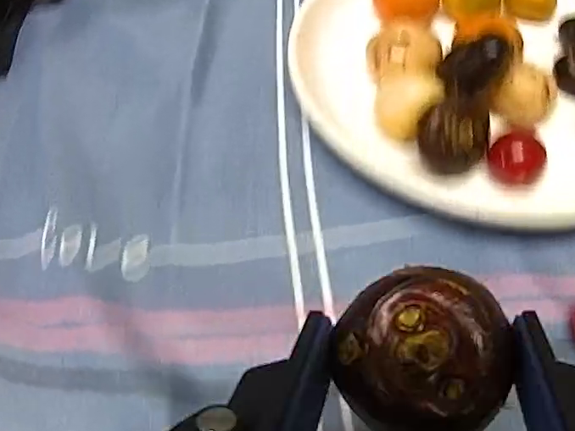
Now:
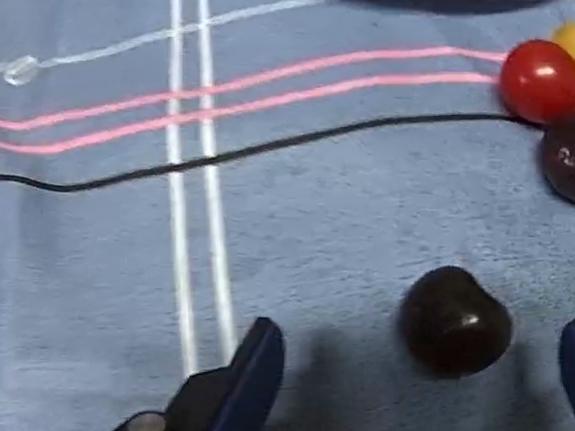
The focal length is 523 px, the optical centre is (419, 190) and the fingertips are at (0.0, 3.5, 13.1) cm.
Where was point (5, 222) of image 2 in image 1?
[138, 411]
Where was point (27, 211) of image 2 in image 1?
[161, 405]
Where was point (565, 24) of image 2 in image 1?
out of view
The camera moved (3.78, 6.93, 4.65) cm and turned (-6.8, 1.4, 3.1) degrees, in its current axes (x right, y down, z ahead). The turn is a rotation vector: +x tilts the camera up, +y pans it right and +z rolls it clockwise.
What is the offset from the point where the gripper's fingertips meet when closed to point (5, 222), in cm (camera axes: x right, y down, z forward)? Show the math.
Same point in image 1: (138, 411)
Lens distortion: too large to triangulate
Depth by eye: about 14.6 cm
Right of the camera: about -15.1 cm
Down from the camera: about 1.2 cm
From the fingertips = (right, down, depth) - fingertips = (-15.1, 1.2, 14.6) - (0.0, 3.5, 13.1) = (-15.1, -2.3, 1.5) cm
Is that point where the fingertips would close? no
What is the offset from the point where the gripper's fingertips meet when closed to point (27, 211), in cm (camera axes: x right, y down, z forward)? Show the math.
Same point in image 1: (161, 405)
Lens distortion: too large to triangulate
Depth by eye: about 15.0 cm
Right of the camera: about -14.2 cm
Down from the camera: about 0.8 cm
From the fingertips = (right, down, depth) - fingertips = (-14.2, 0.8, 15.0) - (0.0, 3.5, 13.1) = (-14.2, -2.7, 1.9) cm
Is that point where the fingertips would close? no
